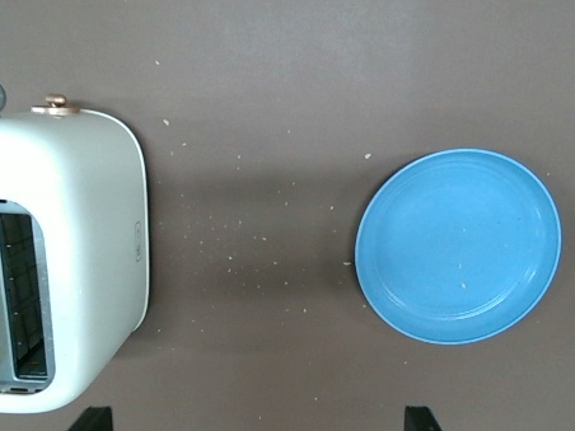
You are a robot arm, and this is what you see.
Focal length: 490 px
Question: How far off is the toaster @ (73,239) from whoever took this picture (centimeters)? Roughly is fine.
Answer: 34 cm

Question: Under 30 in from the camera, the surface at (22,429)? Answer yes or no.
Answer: yes

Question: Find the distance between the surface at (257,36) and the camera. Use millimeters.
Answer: 457 mm

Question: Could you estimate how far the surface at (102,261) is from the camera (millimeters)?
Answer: 381 mm

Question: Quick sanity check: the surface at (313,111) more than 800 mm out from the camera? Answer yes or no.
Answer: no

